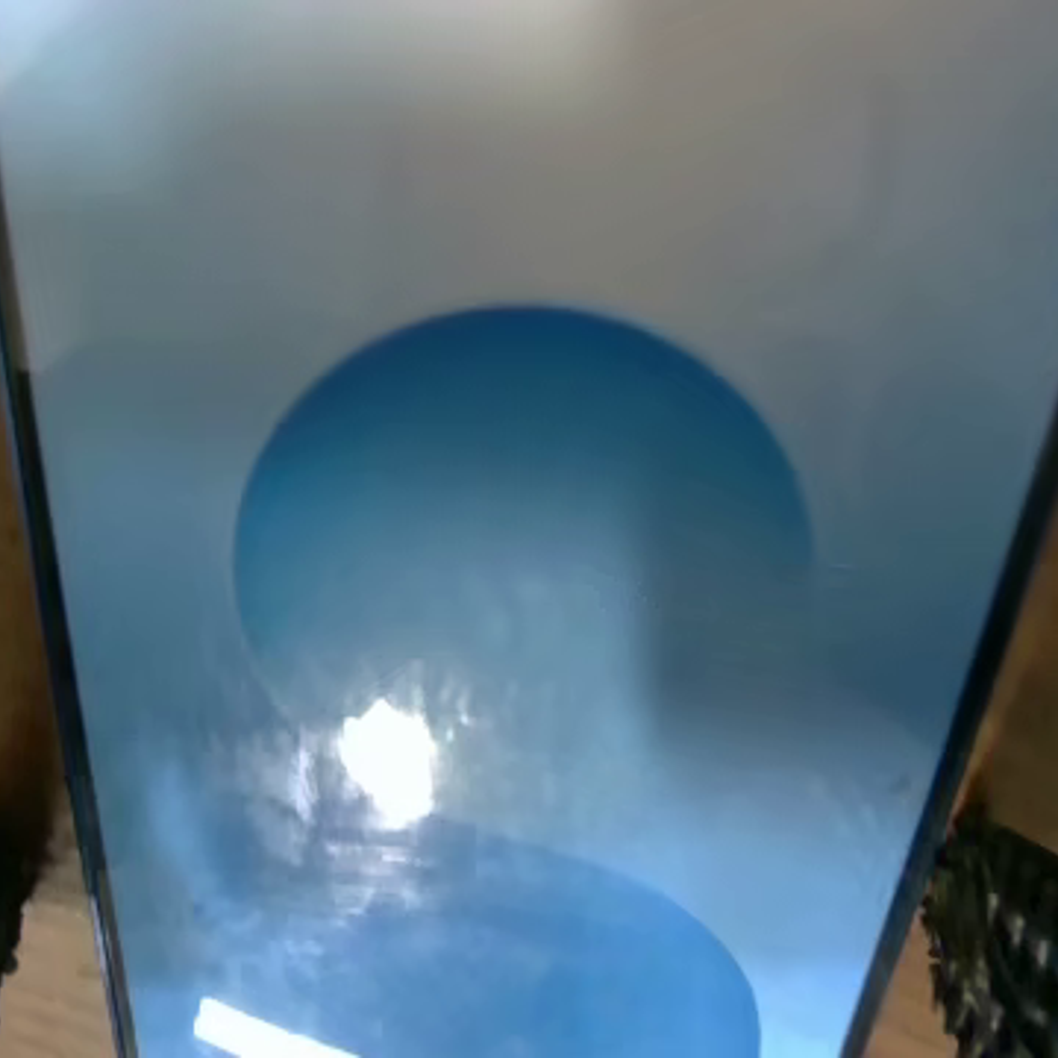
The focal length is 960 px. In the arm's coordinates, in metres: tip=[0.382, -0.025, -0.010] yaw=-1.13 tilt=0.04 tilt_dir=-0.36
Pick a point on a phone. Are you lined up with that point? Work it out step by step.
Phone: at (551, 312)
Going straight down, the gripper lands at: (474, 868)
Error right in the image ≈ 0.005 m
Error up in the image ≈ 0.057 m
Image right, in the arm's axes = (cos(yaw), sin(yaw)) = (cos(-1.13), sin(-1.13)) = (0.427, -0.904)
Image up, in the arm's axes = (-sin(yaw), cos(yaw)) = (0.904, 0.427)
Move = error right * image right + error up * image up = 0.005 * (0.427, -0.904) + 0.057 * (0.904, 0.427) = (0.054, 0.020) m
Goal = tip + move = (0.382, -0.025) + (0.054, 0.020) = (0.436, -0.005) m
Distance to move = sqrt(0.054^2 + 0.020^2) = 0.058 m
Lined up (within 0.02 m)? 0.058 >= 0.02, so no
